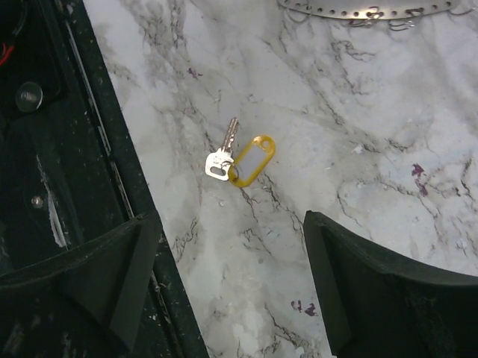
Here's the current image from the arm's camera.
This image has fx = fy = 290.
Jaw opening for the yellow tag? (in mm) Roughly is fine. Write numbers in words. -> Twenty-two millimetres
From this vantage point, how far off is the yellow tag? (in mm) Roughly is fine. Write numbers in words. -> Two hundred forty-one millimetres
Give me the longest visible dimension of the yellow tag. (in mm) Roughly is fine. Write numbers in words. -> Forty-eight millimetres
